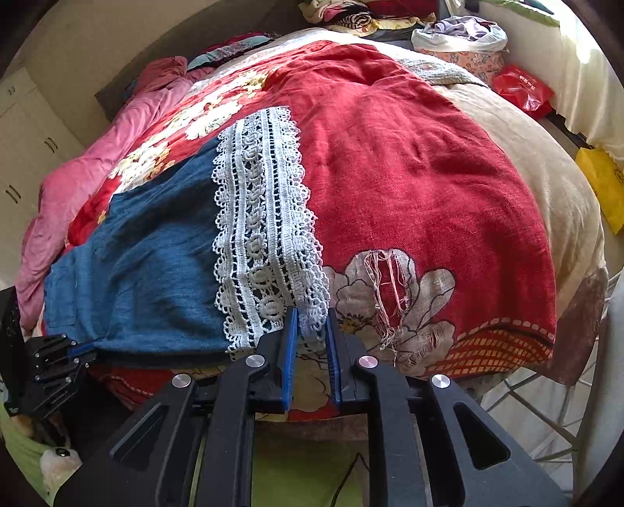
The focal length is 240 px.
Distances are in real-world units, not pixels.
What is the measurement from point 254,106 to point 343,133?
203 mm

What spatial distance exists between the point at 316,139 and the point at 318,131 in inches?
0.44

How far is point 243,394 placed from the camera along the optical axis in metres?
0.060

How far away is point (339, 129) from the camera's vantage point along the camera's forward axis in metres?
0.185

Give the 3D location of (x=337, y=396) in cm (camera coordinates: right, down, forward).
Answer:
(0.9, 4.4, 6.5)

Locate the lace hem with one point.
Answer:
(261, 218)

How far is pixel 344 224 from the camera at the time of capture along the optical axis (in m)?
0.140

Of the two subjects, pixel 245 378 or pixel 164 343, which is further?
pixel 164 343

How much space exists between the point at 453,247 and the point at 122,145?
98.3cm

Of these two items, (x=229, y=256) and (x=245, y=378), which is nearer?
(x=245, y=378)

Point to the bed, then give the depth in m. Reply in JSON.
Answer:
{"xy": [410, 163], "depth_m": 0.149}

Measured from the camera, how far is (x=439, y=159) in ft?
0.471

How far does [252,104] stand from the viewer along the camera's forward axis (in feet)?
1.024

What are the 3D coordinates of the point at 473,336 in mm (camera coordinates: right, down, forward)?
(98, 48, 113)

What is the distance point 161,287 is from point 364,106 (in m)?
0.239

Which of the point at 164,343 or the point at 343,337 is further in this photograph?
the point at 164,343

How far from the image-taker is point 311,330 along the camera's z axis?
0.120 m

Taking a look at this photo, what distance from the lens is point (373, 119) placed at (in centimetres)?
17.5

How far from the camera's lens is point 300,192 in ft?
0.481
